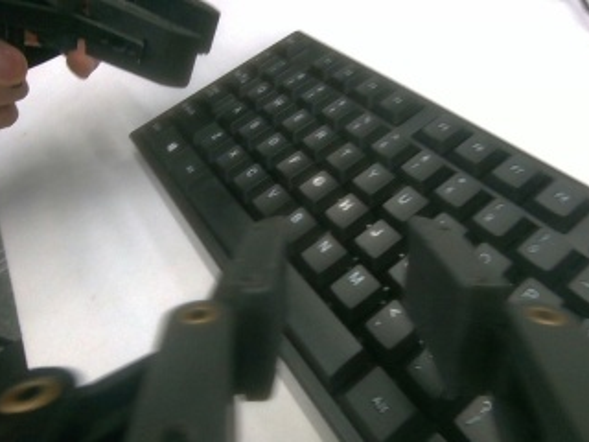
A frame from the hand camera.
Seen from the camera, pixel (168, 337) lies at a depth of 0.064 m.
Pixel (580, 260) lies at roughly 0.128 m from the camera.
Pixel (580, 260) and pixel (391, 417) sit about 0.081 m from each other.
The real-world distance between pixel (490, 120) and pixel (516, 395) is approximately 0.174 m.
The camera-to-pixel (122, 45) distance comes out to 0.156 m.
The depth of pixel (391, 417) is 0.114 m.
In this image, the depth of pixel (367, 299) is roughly 0.137 m.
